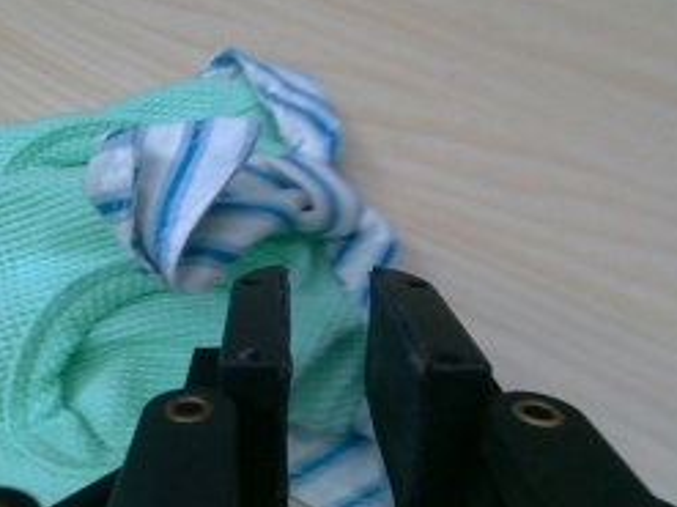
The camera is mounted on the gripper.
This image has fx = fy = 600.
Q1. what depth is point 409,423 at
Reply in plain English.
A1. It's about 3.1 inches away.

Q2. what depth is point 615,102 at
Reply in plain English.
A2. It's about 8.6 inches away.

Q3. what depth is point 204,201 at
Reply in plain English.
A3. It's about 4.8 inches away.

